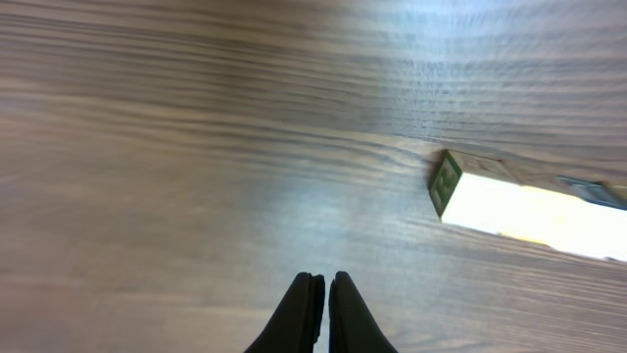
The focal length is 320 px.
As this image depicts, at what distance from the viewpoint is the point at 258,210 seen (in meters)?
0.21

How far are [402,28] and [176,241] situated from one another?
0.663 feet

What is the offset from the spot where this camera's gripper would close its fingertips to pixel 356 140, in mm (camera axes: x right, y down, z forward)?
(25, -55, 87)

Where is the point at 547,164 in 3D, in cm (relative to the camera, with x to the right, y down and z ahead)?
(13.1, -0.7, 17.8)

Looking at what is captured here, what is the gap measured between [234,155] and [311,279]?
123mm

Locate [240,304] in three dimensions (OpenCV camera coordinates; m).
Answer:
(-0.061, 0.104, 0.260)

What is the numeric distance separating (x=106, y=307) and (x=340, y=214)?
23.3 cm

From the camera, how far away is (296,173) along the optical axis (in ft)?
0.64

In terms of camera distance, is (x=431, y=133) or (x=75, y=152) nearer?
(x=431, y=133)

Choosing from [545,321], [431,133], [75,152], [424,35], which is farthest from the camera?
[545,321]

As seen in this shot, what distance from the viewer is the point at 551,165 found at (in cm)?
17.8

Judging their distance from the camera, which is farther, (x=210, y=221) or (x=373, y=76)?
(x=210, y=221)

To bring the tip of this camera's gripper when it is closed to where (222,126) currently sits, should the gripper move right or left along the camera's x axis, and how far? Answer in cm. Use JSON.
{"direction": "left", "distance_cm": 5.2}

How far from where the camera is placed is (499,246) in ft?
0.68

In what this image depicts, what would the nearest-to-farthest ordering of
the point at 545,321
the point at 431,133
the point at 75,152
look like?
the point at 431,133 < the point at 75,152 < the point at 545,321

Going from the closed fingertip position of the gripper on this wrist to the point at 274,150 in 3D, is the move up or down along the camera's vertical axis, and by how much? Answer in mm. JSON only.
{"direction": "up", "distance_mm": 50}

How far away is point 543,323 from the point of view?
0.24 metres

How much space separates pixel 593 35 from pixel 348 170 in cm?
13.3

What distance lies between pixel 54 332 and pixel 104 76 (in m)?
0.28

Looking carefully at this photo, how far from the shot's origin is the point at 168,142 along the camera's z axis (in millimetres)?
194

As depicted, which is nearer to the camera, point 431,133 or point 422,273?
point 431,133

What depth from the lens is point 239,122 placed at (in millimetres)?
184

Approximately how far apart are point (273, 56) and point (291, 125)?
0.124ft

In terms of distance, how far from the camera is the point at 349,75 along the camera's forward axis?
166 mm

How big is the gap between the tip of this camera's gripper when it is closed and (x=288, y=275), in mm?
149

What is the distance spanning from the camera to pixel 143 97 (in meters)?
0.18

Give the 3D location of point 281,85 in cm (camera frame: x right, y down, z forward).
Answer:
(-1.8, -4.9, 17.1)
